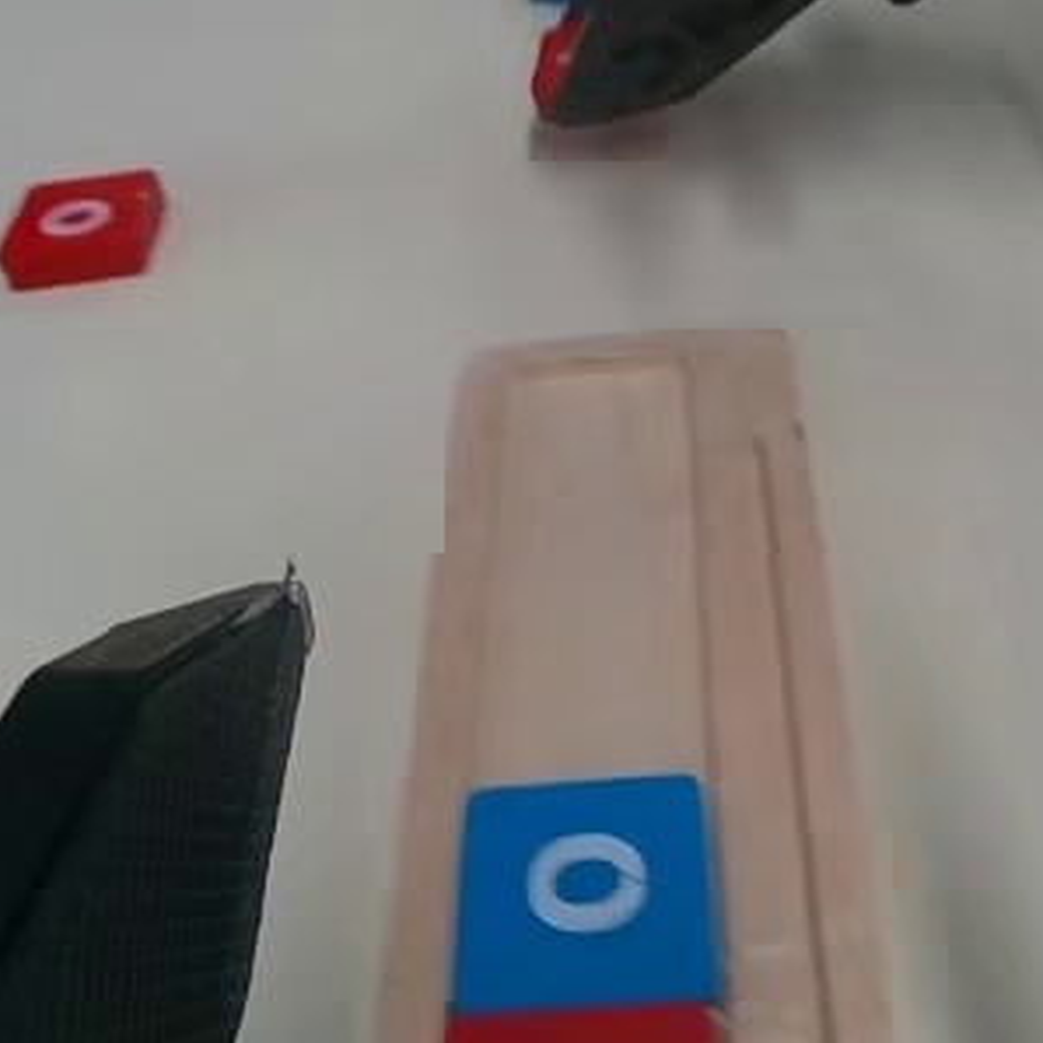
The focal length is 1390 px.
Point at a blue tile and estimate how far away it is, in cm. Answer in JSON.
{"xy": [586, 880], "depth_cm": 16.6}
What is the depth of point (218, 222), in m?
0.31
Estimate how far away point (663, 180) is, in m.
0.30
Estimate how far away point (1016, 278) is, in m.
0.27
